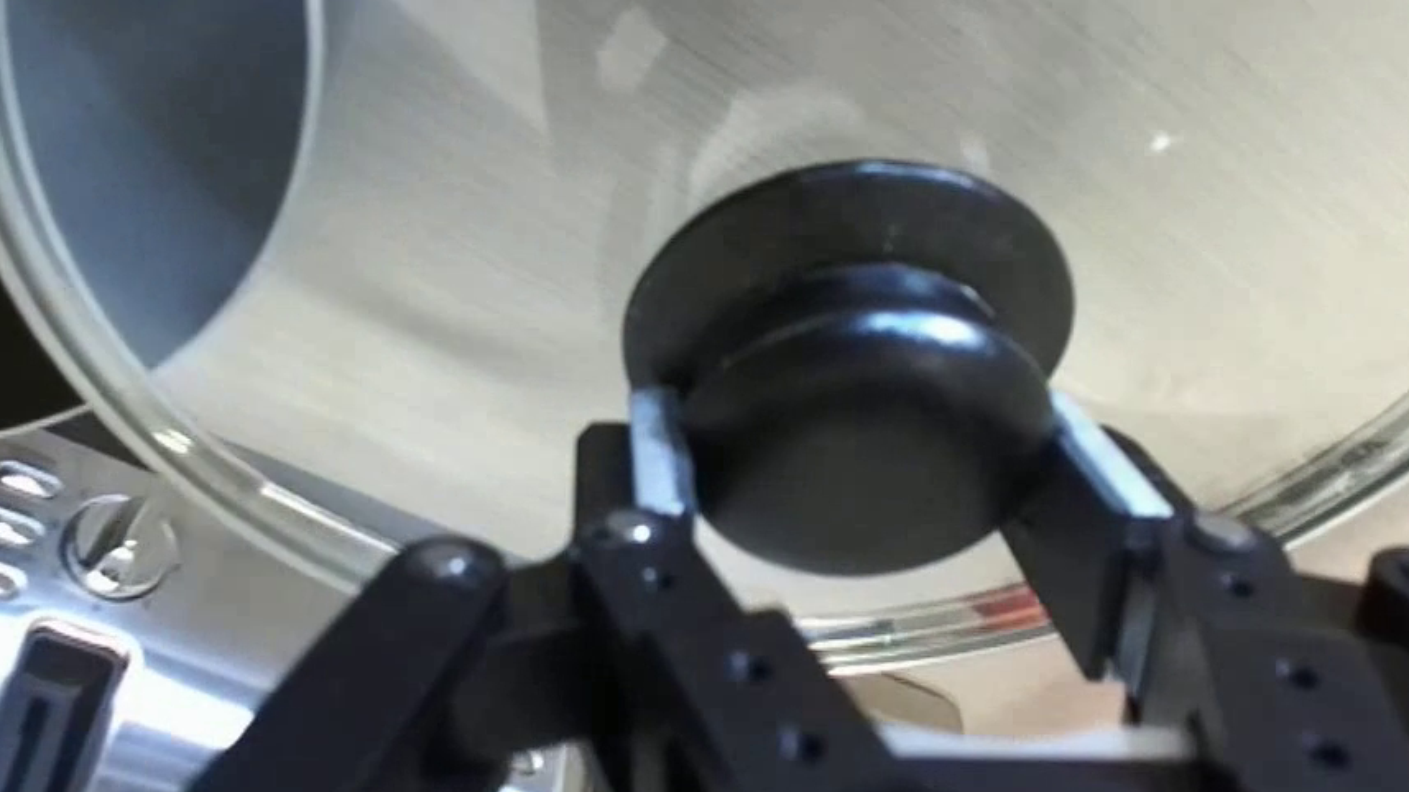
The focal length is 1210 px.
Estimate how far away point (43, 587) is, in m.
0.39
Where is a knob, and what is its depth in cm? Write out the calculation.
Location: (117, 534)
Edge pixels: (121, 495), (121, 600)
Span in the image = 600 - 495 = 105 px
Physical span ≈ 3.5 cm
Distance from the camera = focal length · physical span / span in the image = 1210 · 3.5 / 105 = 40.3 cm
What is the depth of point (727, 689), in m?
0.09
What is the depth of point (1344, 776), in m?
0.09
